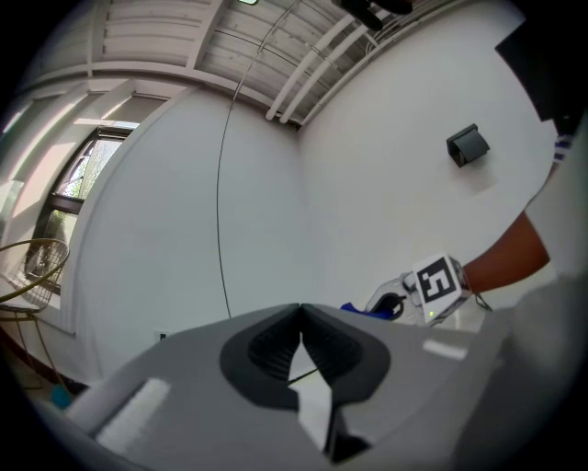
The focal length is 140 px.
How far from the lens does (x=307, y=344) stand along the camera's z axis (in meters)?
0.095

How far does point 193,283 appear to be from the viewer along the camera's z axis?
1.797 feet

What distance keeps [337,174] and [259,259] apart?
2.804ft

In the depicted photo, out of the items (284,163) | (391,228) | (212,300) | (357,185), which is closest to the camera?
(212,300)

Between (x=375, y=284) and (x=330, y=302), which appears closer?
(x=375, y=284)

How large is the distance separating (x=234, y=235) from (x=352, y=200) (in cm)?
77.2

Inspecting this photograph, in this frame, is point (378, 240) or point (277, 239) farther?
point (277, 239)

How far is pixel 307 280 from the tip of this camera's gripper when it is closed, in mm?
861

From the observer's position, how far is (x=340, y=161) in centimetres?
101.3

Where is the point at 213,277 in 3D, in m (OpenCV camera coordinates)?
(-0.400, 0.208, 0.611)

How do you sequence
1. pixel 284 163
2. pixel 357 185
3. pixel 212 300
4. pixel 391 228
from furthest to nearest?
pixel 284 163
pixel 357 185
pixel 391 228
pixel 212 300

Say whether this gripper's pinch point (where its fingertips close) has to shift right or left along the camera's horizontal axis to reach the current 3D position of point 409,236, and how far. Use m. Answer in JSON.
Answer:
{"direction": "right", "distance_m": 0.555}

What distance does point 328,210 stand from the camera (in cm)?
101.5

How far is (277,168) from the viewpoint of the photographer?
3.874 ft

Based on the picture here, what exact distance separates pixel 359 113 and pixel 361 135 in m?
0.292

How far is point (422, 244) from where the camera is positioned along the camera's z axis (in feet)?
1.696

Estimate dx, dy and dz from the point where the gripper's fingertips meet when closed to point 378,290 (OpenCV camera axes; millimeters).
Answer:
(163, 59, 137)

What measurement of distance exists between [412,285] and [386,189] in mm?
719

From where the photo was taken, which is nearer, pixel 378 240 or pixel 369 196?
pixel 378 240

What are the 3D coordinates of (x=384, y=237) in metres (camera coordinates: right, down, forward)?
(0.481, 0.014, 0.671)

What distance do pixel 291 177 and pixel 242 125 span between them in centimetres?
74.3

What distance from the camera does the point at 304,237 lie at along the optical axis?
1.062m

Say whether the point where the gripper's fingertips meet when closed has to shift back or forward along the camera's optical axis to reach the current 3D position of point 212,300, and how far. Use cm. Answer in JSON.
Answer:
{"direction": "forward", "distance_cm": 46.1}

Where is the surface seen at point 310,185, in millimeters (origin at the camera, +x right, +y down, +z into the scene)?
(147, -457, 1226)

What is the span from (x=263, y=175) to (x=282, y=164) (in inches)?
12.45

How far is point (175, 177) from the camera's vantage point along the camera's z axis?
63.9 centimetres

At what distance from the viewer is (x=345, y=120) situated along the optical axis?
1.029 m
